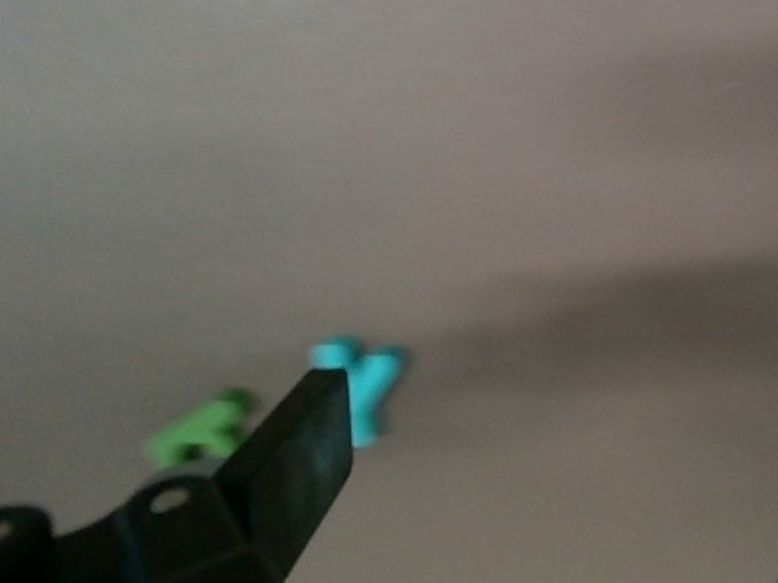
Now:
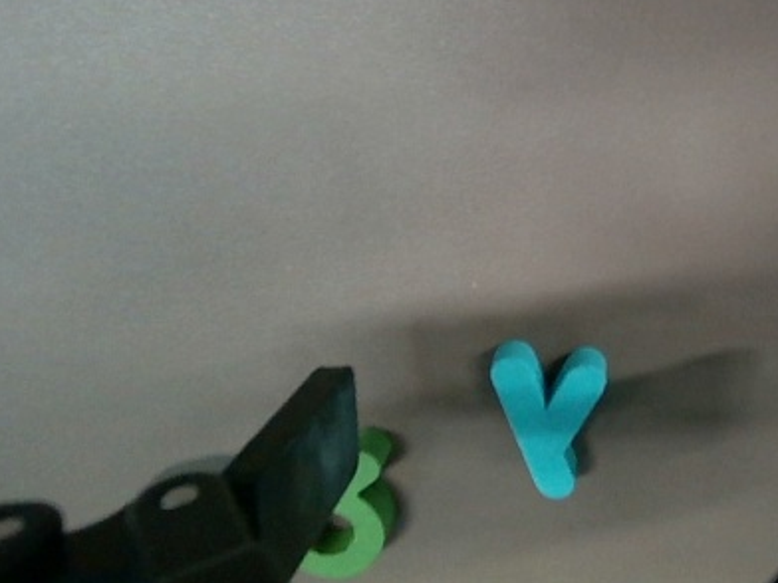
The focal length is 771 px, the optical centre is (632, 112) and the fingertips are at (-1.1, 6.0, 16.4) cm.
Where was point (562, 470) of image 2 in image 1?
[367, 431]
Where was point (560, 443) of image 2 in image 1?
[365, 411]
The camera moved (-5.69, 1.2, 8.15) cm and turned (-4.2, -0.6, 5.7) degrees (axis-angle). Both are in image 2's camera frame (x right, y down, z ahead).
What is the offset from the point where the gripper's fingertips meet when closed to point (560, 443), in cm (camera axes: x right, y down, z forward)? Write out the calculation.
Match in image 1: (365, 411)
Lens distortion: small
Corrected for the turn = (365, 411) rotated by (4.2, 0.6, -5.7) degrees = (408, 371)
Parallax in x = 408 - 560 = -152 px
Pixels from centre = 408 - 632 = -224 px
Depth = (focal length * move right - pixels from centre * move ahead) / parallax = (771 * (-5.69) - (-224) * 8.15) / (-152) = (-4386.99 - (-1825.6)) / (-152) = -2561.39 / (-152) = 16.9 cm
Right of the camera = (x - centre x) * depth / focal length = (560 - 632) * 16.9 / 771 = -1.6 cm
Down from the camera = (y - centre y) * depth / focal length = (443 - 112) * 16.9 / 771 = 7.3 cm
Offset = (right, down, depth) - fingertips = (-1.6, 7.3, 16.9) - (-1.1, 6.0, 16.4) = (-0.5, 1.3, 0.5) cm
Between the fingers? maybe
